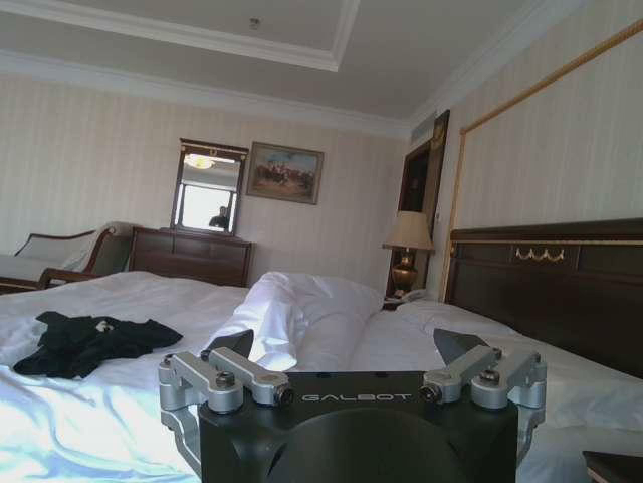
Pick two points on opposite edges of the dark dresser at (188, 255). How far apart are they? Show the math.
Physical size ≈ 112.0 cm
Edge pixels: (132, 249), (248, 263)
Apparent size = √((248 − 132)² + (263 − 249)²) = 117 px
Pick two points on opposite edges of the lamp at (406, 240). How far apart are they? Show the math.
Physical size ≈ 56.8 cm
Edge pixels: (401, 211), (415, 280)
Apparent size = √((415 − 401)² + (280 − 211)²) = 70 px
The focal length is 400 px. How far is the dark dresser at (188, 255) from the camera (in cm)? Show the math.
Depth = focal length × physical size / apparent size = 400 × 112.0 / 117 = 382.9 cm
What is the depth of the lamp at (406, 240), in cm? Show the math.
Depth = focal length × physical size / apparent size = 400 × 56.8 / 70 = 324.6 cm
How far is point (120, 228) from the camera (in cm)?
358.4
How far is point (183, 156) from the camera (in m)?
4.207
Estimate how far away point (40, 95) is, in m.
4.085
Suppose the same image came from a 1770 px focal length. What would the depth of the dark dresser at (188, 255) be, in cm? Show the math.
Depth = focal length × physical size / apparent size = 1770 × 112.0 / 117 = 1694.4 cm
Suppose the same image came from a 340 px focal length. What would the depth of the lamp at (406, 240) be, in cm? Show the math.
Depth = focal length × physical size / apparent size = 340 × 56.8 / 70 = 275.9 cm
